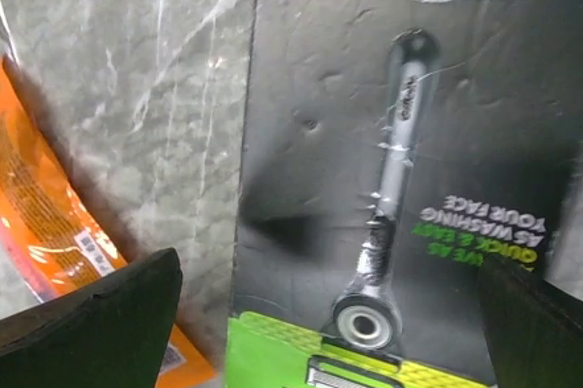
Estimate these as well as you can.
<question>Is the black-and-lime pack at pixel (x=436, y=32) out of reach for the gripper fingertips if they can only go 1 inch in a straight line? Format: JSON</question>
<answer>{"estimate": true}</answer>
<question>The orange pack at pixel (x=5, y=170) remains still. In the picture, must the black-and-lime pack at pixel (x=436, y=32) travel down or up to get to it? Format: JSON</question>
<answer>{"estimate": "down"}</answer>
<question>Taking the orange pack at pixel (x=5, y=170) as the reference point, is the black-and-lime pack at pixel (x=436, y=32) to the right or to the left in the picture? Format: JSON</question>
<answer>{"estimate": "right"}</answer>
